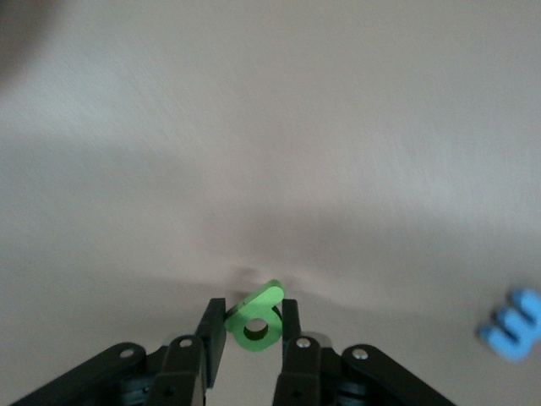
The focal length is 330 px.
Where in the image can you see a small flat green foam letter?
[256,320]

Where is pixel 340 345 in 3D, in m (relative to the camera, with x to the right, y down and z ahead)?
(0.038, 0.079, 0.185)

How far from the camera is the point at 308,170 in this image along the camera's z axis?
17.4 centimetres

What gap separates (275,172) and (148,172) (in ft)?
0.216

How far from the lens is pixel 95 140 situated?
0.545 feet

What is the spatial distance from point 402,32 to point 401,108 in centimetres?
3.9

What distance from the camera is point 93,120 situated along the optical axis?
0.542 feet

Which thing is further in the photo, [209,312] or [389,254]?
[389,254]

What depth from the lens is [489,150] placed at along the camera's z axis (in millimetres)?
179

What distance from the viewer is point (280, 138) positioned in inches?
6.75

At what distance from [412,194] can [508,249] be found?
0.066 meters

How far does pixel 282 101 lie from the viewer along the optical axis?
17.0cm

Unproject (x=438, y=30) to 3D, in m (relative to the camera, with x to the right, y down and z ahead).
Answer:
(0.087, -0.093, 0.171)

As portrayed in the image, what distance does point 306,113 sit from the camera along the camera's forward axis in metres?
0.171

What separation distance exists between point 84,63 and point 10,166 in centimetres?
6.4

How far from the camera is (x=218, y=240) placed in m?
0.175

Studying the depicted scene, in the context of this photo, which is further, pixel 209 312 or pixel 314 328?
pixel 314 328

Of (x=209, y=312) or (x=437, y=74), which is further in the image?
(x=437, y=74)
